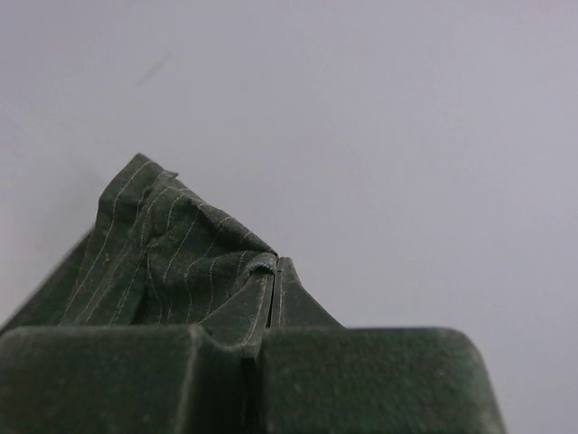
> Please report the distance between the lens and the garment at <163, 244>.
Around 203 mm.
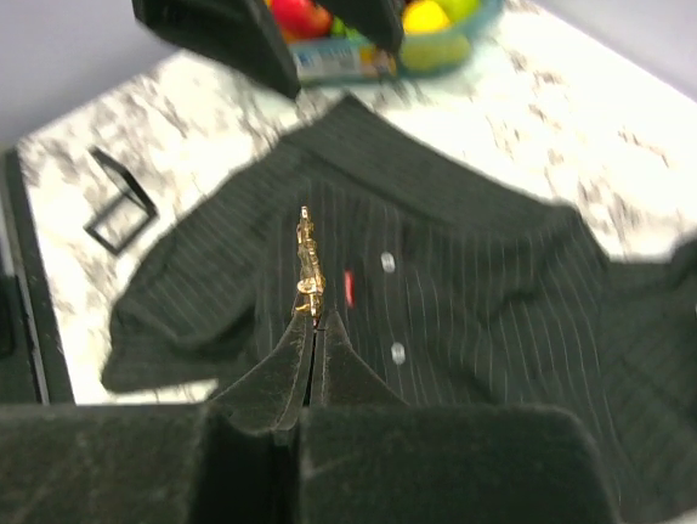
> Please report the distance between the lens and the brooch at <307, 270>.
Around 147 mm.
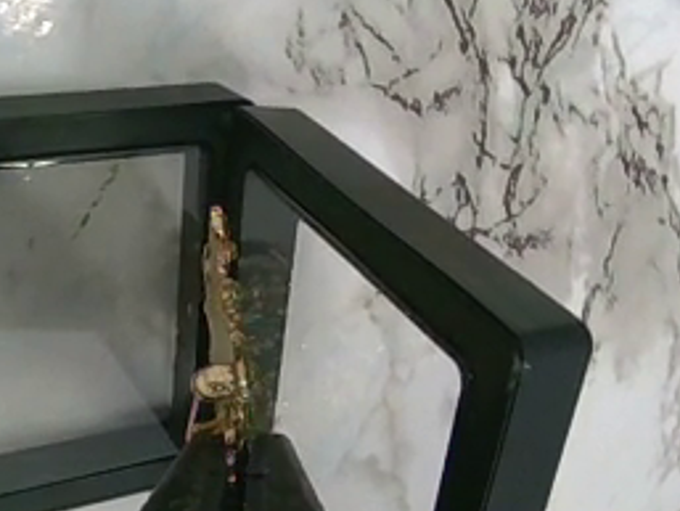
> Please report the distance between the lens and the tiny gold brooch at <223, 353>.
Around 152 mm.
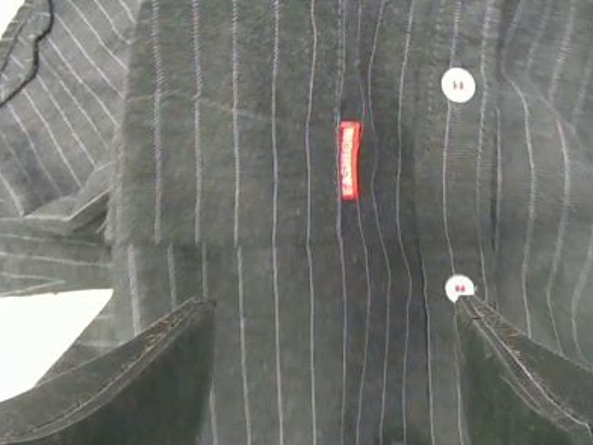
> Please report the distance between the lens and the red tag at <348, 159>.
Around 199 mm.
